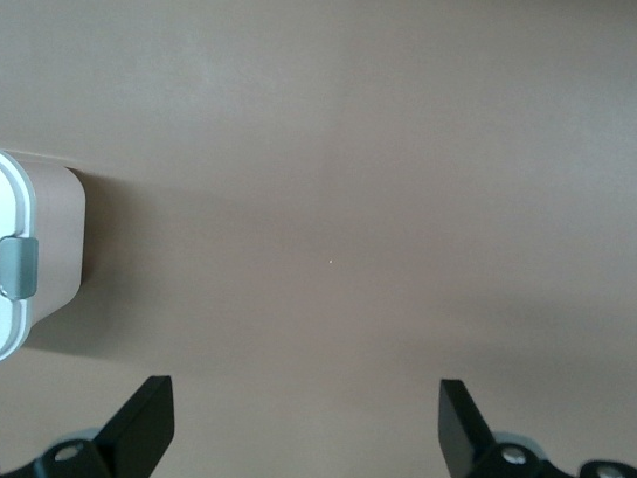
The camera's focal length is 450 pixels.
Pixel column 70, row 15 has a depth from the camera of 22.6 inches.
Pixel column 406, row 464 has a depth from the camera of 24.9 inches.
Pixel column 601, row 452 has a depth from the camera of 23.6 inches.
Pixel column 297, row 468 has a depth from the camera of 25.5 inches.
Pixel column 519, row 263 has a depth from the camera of 22.4 inches.
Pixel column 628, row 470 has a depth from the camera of 3.8 inches.
